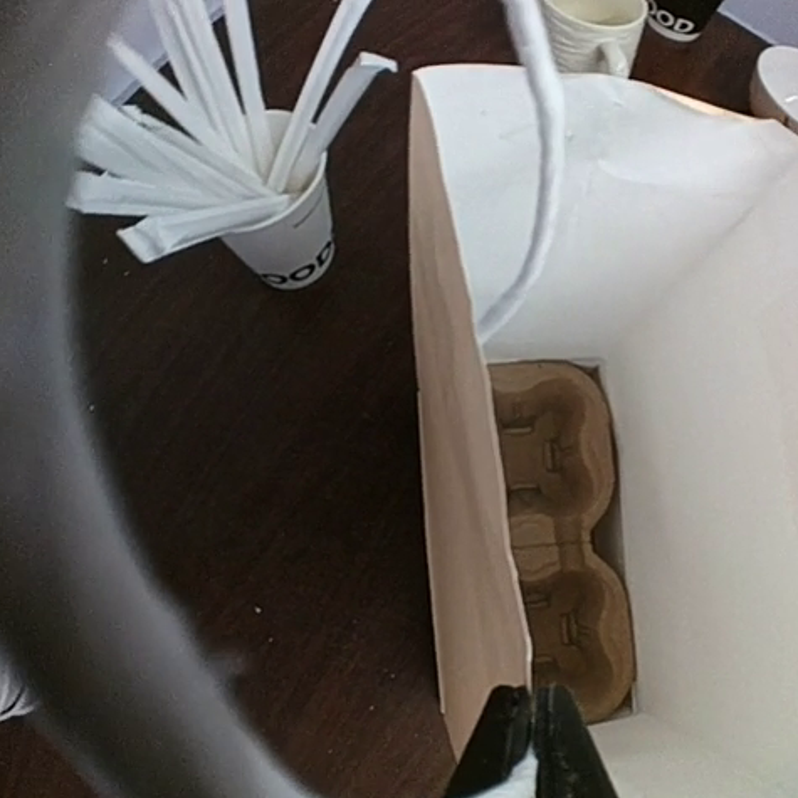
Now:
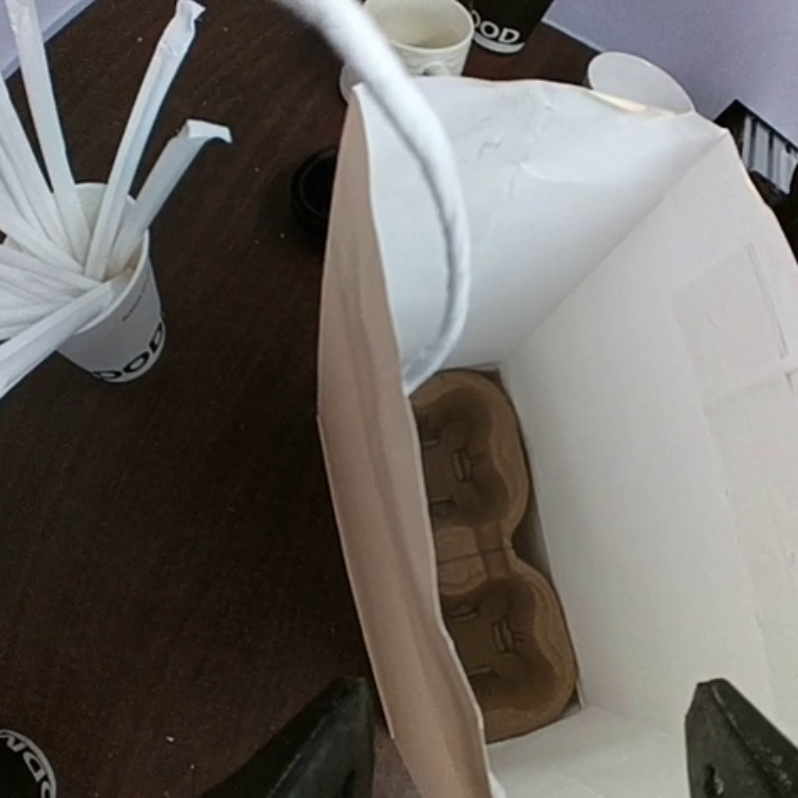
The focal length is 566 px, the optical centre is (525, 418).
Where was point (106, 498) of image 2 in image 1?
[253, 386]
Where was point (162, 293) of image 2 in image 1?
[335, 215]
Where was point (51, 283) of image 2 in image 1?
[232, 185]
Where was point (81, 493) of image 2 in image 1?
[231, 378]
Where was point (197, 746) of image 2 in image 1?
[280, 622]
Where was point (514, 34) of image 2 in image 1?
[689, 25]
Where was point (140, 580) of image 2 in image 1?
[268, 462]
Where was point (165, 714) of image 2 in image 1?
[259, 586]
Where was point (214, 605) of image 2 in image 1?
[330, 497]
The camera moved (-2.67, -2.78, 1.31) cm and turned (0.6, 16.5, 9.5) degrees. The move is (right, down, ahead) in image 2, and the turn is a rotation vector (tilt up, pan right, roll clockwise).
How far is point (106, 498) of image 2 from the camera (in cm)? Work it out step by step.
Same point in image 1: (253, 386)
Lens distortion: too large to triangulate
Estimated depth ≈ 28.0 cm
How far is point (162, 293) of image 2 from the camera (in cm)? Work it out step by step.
Same point in image 1: (335, 215)
Lens distortion: too large to triangulate
Estimated depth ≈ 32.1 cm
